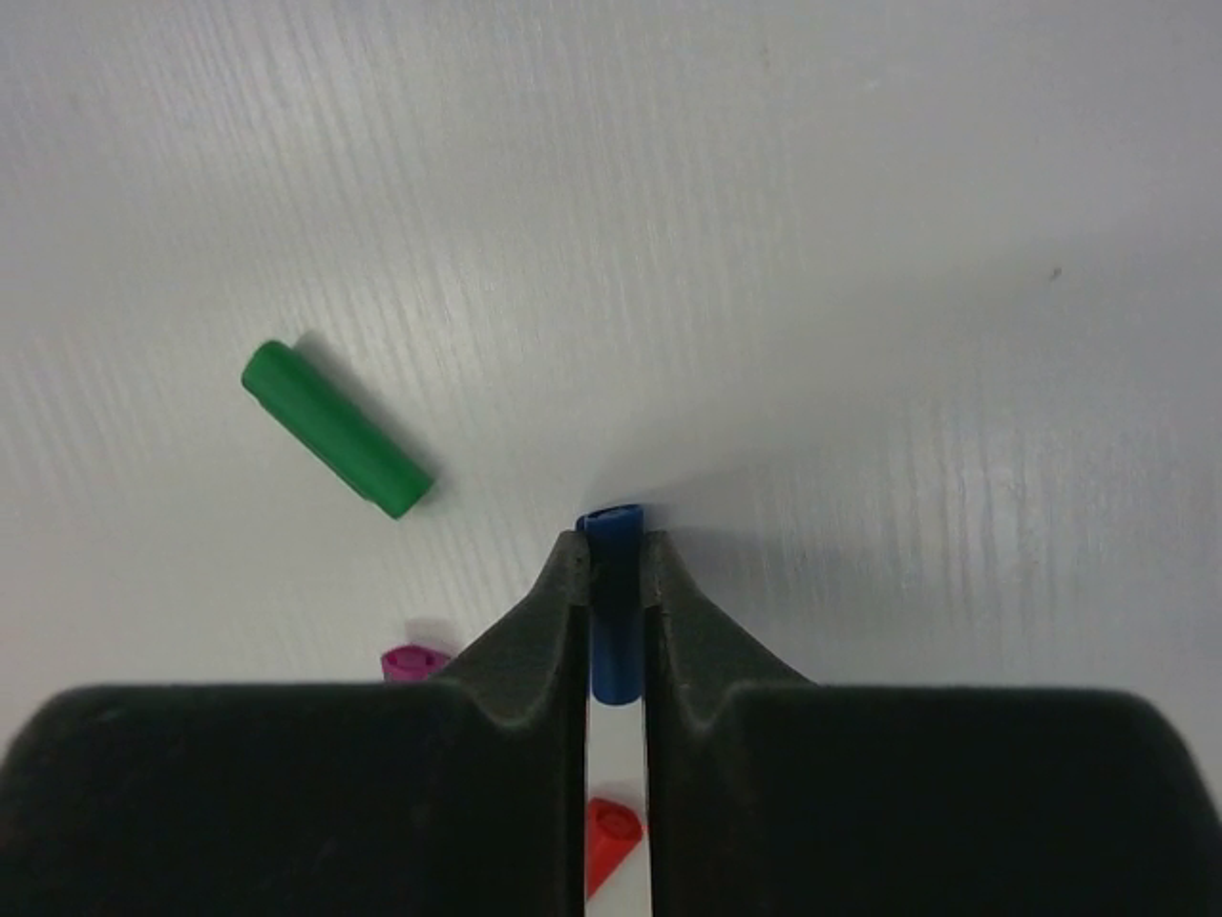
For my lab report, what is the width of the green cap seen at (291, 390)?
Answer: 1.2 cm.
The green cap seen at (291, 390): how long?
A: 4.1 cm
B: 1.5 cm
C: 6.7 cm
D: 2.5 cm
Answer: A
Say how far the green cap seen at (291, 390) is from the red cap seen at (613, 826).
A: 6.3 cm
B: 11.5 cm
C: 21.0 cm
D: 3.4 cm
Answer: B
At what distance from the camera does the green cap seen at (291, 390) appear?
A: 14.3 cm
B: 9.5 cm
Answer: A
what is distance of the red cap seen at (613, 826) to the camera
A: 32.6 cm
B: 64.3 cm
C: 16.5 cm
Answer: C
